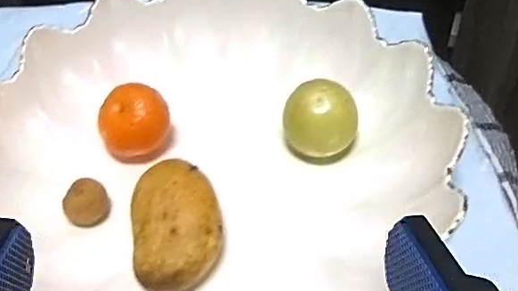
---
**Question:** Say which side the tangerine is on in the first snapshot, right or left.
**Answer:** left

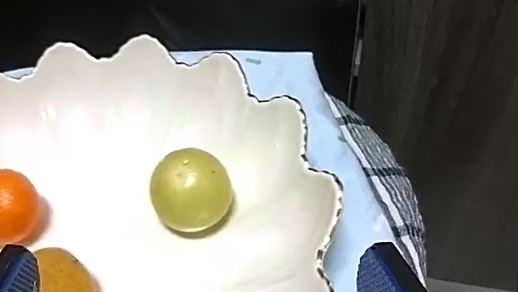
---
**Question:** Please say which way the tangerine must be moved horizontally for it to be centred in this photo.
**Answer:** right

